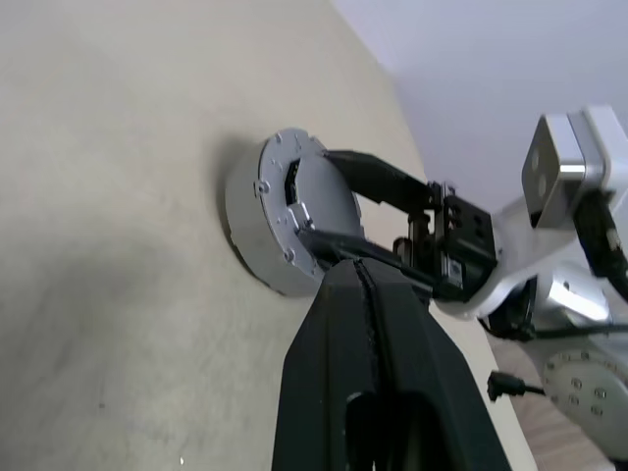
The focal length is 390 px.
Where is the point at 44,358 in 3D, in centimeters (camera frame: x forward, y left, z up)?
(12.0, 8.3, -3.7)

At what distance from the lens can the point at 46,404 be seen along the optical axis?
11.6 cm

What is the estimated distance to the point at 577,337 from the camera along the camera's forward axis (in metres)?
0.231

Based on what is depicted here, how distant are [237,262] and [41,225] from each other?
0.308 ft

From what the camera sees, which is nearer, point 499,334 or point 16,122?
point 16,122

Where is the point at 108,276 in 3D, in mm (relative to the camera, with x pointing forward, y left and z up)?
(148, 78, -14)

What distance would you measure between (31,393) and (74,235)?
55mm

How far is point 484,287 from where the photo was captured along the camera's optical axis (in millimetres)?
207

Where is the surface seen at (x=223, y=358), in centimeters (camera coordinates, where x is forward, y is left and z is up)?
(18.1, 4.2, -5.6)

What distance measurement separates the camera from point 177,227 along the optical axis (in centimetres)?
18.5

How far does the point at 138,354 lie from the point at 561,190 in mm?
176

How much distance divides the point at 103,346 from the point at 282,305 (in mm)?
104

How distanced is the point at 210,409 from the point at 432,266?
127mm

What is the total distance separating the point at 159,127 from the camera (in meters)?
0.201

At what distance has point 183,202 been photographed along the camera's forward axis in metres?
0.194

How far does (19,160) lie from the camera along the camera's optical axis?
0.443 ft

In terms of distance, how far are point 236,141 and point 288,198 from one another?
0.079 meters

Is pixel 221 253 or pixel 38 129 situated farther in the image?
pixel 221 253

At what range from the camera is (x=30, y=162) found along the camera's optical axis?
0.138 meters

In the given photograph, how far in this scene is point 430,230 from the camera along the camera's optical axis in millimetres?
230
